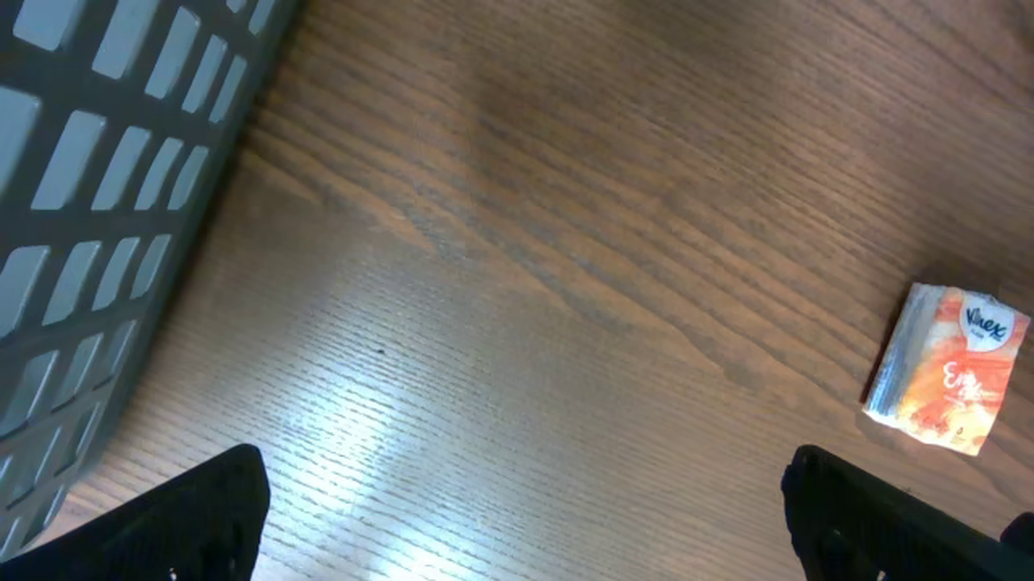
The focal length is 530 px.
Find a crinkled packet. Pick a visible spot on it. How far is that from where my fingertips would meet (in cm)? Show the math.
Where the fingertips would meet: pixel (516, 477), depth ≈ 9.5 cm
Crinkled packet: pixel (949, 355), depth ≈ 25.1 cm
Ahead = object depth - fingertip depth = 25.1 - 9.5 = 15.6 cm
Right of the fingertips ≈ 20.7 cm
Down from the fingertips ≈ -0.3 cm
Distance = √(ahead² + right² + down²) = √(15.6² + 20.7² + (-0.3)²) = 25.9 cm
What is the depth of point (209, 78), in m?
0.174
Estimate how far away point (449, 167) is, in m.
0.253
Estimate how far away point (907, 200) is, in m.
0.273
